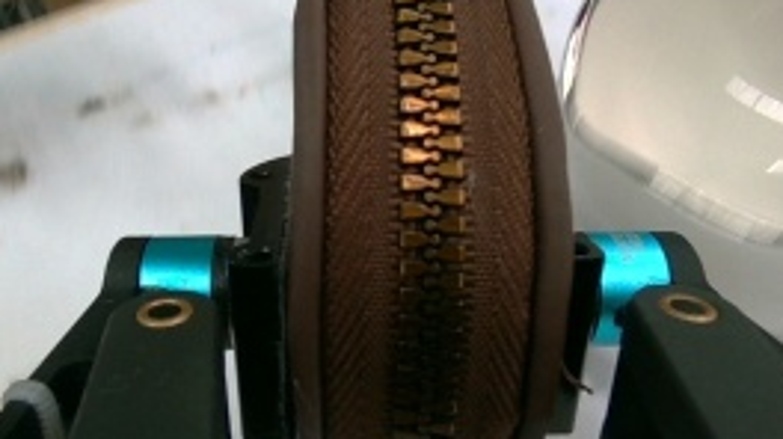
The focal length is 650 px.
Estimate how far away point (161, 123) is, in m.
0.36
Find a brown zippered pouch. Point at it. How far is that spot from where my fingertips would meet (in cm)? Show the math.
Where the fingertips would meet: at (388, 283), depth ~ 11.2 cm
Brown zippered pouch: at (431, 232), depth ~ 6.8 cm
Forward = object depth - fingertip depth = 6.8 - 11.2 = -4.4 cm
Right of the fingertips ~ 0.1 cm
Down from the fingertips ~ -0.8 cm
Total distance = sqrt(forward**2 + right**2 + down**2) = sqrt((-4.4)**2 + 0.1**2 + (-0.8)**2) = 4.5 cm
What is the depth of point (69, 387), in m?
0.07
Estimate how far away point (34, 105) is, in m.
0.40
